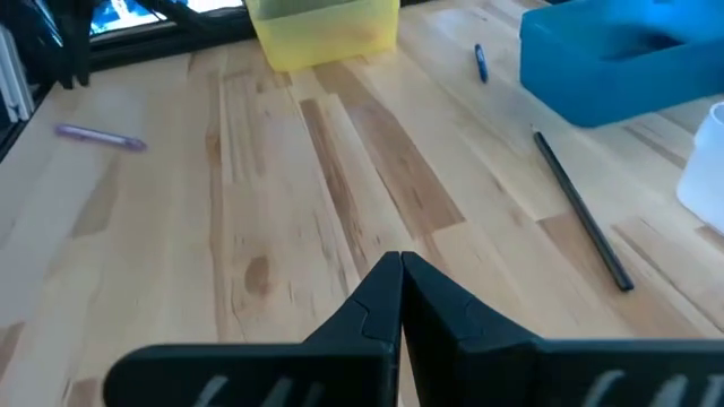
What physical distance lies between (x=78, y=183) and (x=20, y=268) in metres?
0.097

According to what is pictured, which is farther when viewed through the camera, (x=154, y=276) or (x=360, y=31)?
(x=360, y=31)

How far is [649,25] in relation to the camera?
1.315 feet

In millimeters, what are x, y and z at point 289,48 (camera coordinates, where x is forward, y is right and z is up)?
(445, -98, 191)

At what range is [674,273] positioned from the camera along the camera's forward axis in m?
0.222

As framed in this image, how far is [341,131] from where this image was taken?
36.1cm

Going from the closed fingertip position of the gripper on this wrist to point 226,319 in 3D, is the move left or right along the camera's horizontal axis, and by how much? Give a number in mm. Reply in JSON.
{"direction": "left", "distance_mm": 100}

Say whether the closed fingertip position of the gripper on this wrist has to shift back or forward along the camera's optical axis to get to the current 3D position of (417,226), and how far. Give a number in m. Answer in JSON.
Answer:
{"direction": "forward", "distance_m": 0.158}

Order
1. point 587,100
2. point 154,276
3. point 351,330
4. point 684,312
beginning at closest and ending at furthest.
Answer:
point 351,330, point 684,312, point 154,276, point 587,100

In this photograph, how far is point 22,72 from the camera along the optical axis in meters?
0.457

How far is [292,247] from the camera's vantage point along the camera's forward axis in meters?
0.265

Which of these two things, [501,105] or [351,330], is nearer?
[351,330]

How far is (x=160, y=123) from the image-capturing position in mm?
405

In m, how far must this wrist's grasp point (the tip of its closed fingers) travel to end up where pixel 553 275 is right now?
0.162

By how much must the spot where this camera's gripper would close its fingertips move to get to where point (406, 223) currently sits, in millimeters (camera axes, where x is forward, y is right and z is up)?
(161, 17, 5)

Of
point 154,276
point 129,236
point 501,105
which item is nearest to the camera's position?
point 154,276

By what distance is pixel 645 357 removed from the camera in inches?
1.35

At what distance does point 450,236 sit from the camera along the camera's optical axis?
10.16 inches

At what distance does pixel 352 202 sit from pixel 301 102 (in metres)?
0.175

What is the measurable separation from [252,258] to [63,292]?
0.134m

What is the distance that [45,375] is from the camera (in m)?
0.213

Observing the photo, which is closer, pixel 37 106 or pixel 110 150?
pixel 110 150

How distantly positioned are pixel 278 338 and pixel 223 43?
0.492 m

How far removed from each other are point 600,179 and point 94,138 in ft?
1.619

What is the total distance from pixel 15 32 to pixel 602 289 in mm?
691

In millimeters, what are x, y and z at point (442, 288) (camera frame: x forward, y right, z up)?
(79, 16, -18)

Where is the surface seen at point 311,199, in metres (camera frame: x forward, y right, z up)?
(0.297, -0.046, 0.004)
